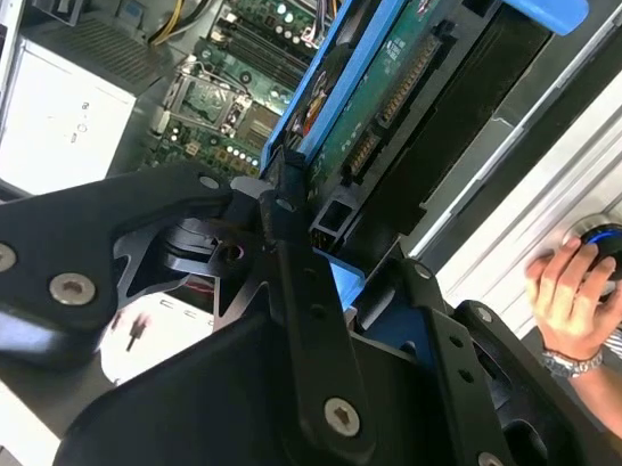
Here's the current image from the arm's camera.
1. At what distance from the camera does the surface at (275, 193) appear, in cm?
12.4
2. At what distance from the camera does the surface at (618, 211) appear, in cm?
52.8
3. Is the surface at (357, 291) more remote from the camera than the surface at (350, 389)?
yes
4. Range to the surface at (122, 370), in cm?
67.2
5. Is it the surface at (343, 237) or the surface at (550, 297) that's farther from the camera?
surface at (550, 297)
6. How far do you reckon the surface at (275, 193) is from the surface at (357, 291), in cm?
3.7
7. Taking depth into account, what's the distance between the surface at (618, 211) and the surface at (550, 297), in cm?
12.6
